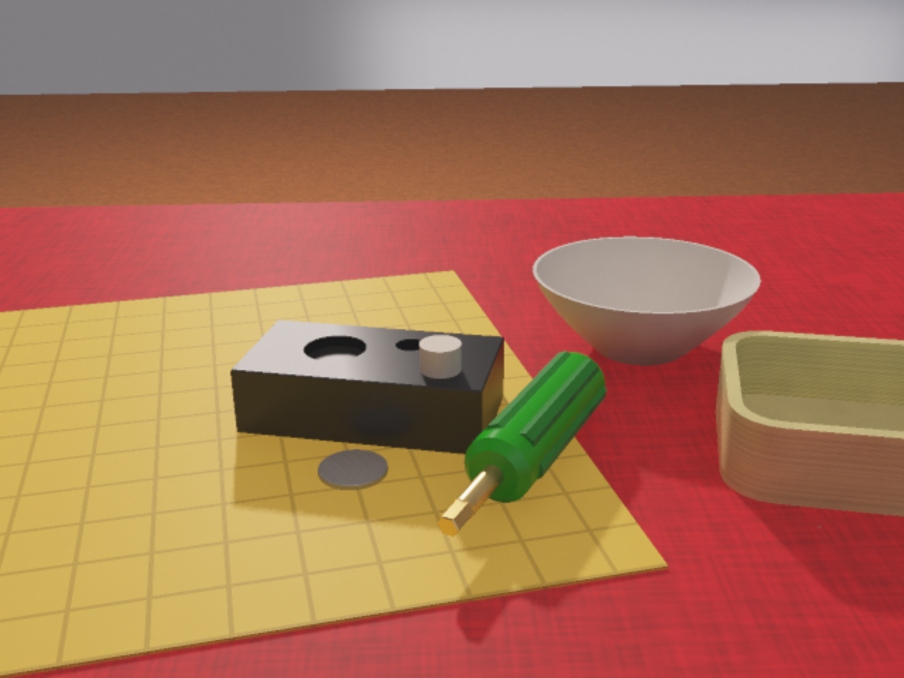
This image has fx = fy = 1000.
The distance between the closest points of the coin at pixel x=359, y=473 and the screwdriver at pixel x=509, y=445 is 0.030 meters.
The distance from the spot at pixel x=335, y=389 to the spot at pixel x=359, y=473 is 0.032 meters.
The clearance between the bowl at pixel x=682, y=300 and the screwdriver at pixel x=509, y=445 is 0.023 meters.
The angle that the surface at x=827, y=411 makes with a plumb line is 90°.
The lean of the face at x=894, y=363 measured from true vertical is 0°.
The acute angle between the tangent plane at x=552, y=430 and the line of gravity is 22°.
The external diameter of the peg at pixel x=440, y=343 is 0.014 meters.
